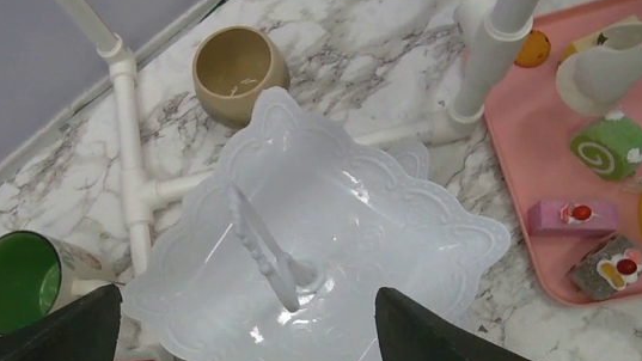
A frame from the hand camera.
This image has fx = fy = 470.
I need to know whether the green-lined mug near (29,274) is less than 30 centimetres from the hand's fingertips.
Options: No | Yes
No
